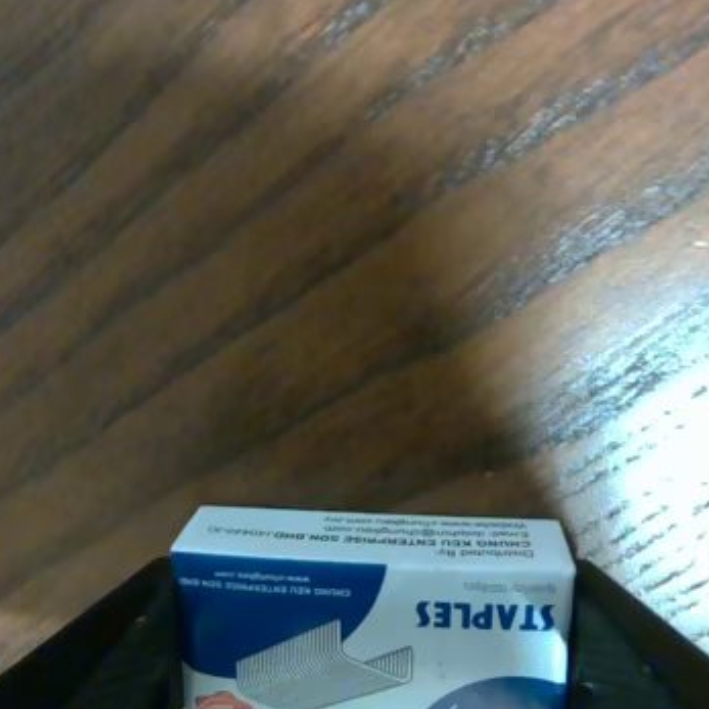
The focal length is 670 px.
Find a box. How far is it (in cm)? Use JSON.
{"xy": [374, 622], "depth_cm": 8.2}
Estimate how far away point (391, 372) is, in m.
0.090
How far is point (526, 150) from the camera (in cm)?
8.0
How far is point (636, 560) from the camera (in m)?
0.094
